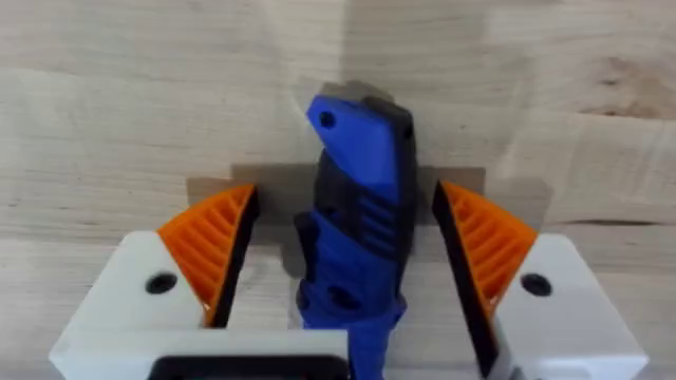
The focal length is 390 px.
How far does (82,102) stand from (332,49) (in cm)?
11.2

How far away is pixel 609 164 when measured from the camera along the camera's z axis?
19.2 cm

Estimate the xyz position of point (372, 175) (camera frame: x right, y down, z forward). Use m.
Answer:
(0.014, -0.004, 0.177)

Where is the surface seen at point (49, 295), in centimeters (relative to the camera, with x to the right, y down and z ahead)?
(-16.2, 6.1, 21.2)

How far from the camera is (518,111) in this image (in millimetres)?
179

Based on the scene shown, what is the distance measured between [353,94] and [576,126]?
10.7cm

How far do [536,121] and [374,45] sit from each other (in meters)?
0.085

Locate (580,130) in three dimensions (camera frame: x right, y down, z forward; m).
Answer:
(0.113, -0.026, 0.184)

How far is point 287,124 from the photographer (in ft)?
0.577

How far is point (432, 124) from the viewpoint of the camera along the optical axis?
0.178 metres

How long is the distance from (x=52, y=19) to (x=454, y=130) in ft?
0.574

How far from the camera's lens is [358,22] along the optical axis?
0.158 meters

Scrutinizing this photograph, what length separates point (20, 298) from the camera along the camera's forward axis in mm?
213

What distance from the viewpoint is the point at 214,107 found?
172mm

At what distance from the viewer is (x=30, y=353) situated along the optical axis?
0.230 metres

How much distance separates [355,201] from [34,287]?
183 millimetres

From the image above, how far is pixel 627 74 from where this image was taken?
0.171m

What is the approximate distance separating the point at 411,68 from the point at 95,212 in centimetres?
16.8
